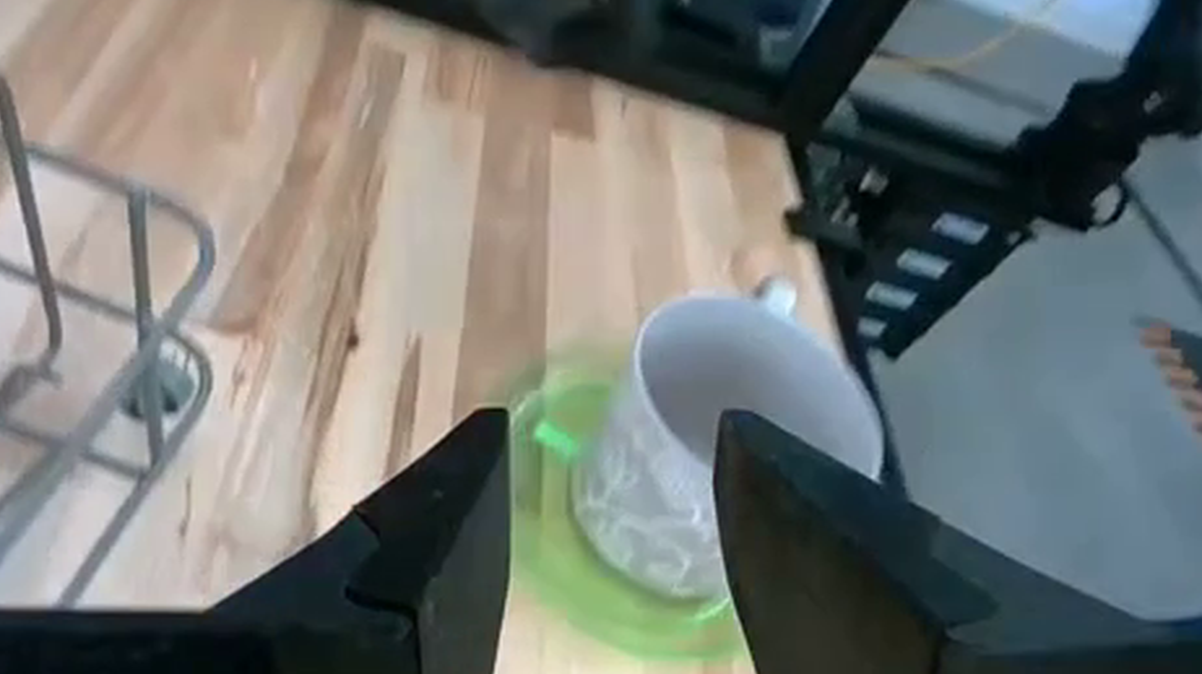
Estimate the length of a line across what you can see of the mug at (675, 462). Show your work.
Physical size ≈ 12.7 cm
Opposite edges: (585, 533), (825, 346)
Apparent size = √((825 - 585)² + (533 - 346)²) = 304 px
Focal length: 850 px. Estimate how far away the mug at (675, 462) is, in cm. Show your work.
Depth = focal length · physical size / apparent size = 850 · 12.7 / 304 = 35.5 cm
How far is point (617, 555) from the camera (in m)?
0.346
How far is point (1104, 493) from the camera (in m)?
1.593
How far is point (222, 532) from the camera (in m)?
0.322
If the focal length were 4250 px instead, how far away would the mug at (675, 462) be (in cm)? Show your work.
Depth = focal length · physical size / apparent size = 4250 · 12.7 / 304 = 177.5 cm
